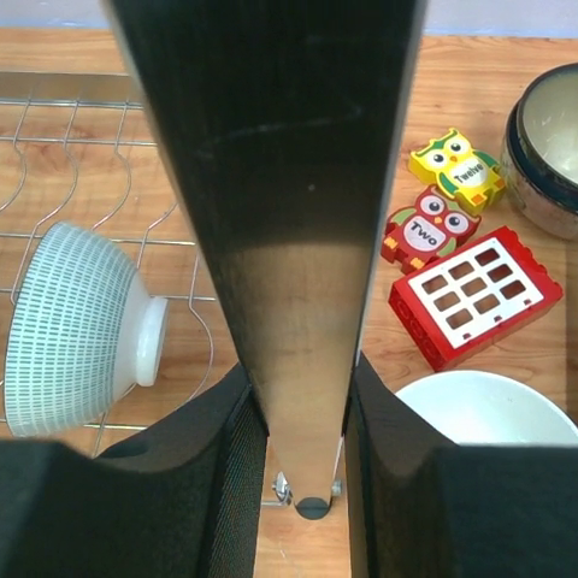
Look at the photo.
<question>What is the depth value of the red block at (484, 292)?</question>
<answer>I'd estimate 13.5 inches.</answer>
<question>how much to nudge the hand left or right for the red block at (484, 292)</question>
<answer>About 4.3 inches to the right, I think.</answer>
